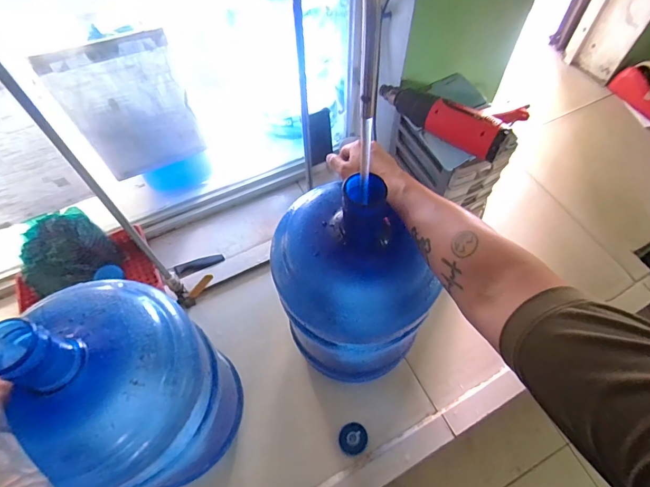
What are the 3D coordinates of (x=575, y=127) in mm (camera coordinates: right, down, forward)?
(810, -373, 1203)

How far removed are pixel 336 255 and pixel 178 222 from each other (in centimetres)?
60.5

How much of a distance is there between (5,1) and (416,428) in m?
0.936

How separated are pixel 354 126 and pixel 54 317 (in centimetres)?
76.8

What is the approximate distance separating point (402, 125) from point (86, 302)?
0.663 metres

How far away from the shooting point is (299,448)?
75.5 centimetres

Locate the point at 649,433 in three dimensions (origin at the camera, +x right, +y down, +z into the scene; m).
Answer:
(0.189, 0.111, 0.214)

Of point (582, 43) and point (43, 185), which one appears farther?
point (582, 43)

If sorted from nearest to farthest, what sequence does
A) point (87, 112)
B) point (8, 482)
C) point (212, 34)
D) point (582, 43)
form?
point (8, 482) → point (87, 112) → point (212, 34) → point (582, 43)

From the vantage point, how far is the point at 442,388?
2.698 ft

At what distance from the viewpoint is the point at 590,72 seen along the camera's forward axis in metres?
1.257

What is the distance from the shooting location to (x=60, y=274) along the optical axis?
0.904 meters

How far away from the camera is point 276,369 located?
82.4 centimetres

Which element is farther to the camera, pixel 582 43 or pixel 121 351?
pixel 582 43

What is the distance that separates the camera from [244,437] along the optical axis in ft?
2.528

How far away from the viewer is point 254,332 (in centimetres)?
86.8

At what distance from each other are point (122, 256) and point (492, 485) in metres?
1.354

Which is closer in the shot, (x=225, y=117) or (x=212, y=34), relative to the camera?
(x=212, y=34)

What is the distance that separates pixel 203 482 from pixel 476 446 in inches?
39.80

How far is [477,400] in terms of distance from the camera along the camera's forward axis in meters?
0.761

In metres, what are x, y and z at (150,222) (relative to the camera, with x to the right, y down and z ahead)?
(-0.407, -0.050, 0.970)

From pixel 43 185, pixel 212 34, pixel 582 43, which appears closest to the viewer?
pixel 43 185

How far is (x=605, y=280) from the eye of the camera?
0.969 meters
